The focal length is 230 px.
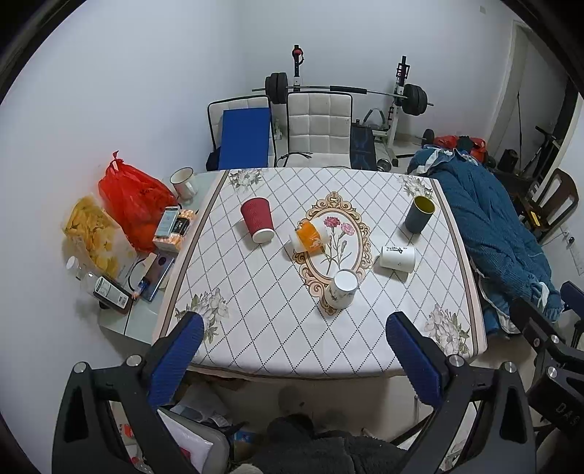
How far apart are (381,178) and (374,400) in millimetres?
1055

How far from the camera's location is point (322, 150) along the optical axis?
4.439 ft

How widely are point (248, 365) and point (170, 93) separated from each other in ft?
3.702

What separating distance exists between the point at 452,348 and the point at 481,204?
4.373ft

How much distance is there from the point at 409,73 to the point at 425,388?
2597 mm

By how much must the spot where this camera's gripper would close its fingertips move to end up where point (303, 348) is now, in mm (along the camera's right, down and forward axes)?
(23, 189, 329)

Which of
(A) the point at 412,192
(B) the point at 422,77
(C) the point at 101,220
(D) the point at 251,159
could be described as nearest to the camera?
(C) the point at 101,220

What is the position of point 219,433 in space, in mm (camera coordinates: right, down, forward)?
(-264, 665, 560)

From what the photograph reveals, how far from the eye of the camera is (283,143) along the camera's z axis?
1929 millimetres

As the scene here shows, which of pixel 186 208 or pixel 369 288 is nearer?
pixel 369 288

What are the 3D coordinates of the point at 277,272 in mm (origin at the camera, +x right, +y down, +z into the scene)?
(-42, 64, 571)

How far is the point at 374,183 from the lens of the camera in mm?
751

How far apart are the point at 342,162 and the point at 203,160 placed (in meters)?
0.863

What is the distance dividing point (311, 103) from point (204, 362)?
1.359 meters

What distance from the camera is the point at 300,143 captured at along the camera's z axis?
1.331 m

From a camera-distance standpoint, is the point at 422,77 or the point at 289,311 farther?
the point at 422,77

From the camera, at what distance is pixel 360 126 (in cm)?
199.7

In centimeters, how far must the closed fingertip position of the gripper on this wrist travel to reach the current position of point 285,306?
40.3

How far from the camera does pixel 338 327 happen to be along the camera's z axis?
483 mm

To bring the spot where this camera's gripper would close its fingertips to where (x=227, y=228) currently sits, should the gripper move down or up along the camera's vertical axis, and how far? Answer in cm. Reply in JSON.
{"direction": "up", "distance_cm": 9.5}

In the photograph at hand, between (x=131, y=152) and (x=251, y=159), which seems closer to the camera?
(x=131, y=152)

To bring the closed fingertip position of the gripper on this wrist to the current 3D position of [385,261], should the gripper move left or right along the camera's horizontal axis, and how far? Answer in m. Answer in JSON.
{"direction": "right", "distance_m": 0.230}

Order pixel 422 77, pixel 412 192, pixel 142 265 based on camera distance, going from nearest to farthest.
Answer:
pixel 142 265 < pixel 412 192 < pixel 422 77

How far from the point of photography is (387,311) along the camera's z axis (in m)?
0.494

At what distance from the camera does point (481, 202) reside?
1.160 metres

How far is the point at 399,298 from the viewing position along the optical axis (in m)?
0.509

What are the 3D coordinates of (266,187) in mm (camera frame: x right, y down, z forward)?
(-92, -210, 757)
